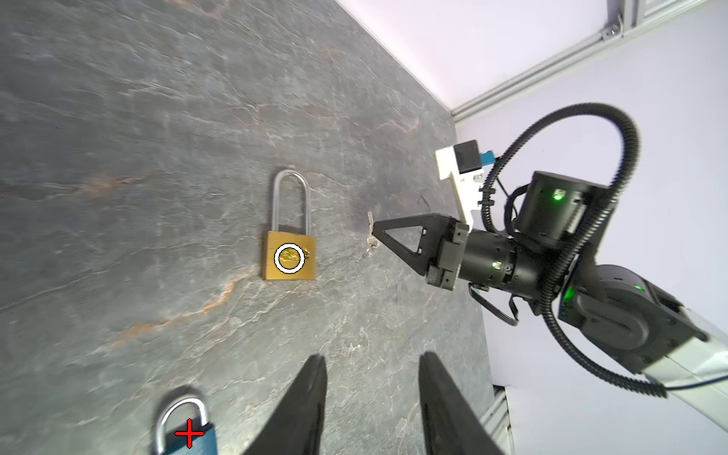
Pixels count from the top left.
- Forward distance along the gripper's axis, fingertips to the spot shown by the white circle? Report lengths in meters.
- around 0.158 metres
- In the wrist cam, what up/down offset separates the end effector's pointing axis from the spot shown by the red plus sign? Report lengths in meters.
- 0.126 metres down
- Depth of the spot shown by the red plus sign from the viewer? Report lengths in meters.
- around 0.188 metres
